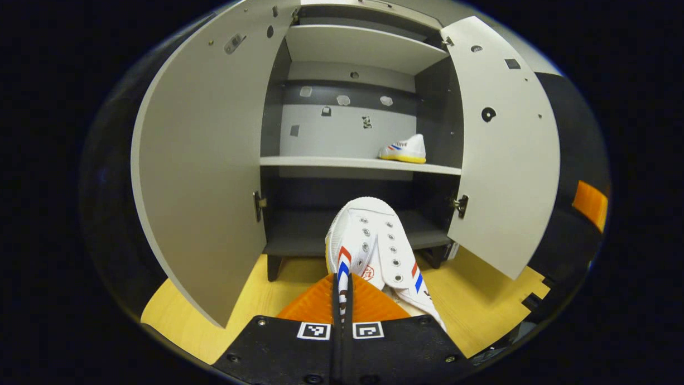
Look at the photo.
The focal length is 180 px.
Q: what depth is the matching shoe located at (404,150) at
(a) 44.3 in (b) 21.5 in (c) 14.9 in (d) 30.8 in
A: c
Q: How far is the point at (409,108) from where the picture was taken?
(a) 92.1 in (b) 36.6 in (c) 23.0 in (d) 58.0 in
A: c
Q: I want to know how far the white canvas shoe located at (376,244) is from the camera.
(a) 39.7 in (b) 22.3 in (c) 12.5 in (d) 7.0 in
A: d
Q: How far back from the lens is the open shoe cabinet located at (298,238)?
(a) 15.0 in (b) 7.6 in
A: a
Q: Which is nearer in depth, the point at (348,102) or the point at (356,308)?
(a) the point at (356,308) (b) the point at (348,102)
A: a
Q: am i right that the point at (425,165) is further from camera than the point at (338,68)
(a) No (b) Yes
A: a
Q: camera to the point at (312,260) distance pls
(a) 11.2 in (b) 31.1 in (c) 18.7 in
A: c
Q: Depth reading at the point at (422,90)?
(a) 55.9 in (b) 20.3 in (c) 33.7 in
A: b
